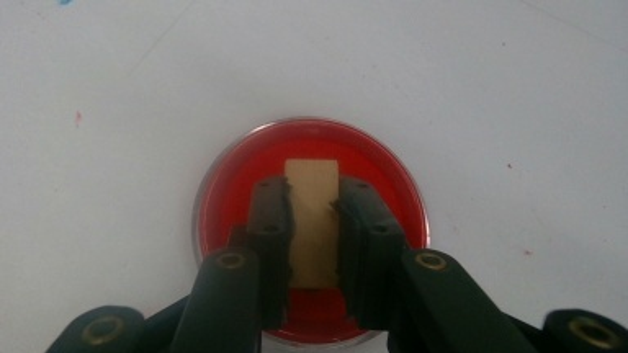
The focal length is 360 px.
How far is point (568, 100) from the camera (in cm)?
15.9
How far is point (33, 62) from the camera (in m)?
0.144
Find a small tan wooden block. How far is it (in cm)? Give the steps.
Position in the image: (311, 174)
Edges: (311, 160), (311, 286)
Size in pixels = 286 - 160 = 126 px
Physical size ~ 3.4 cm
Depth = focal length * physical size / size in pixels = 360 * 3.4 / 126 = 9.7 cm
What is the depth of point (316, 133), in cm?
12.8
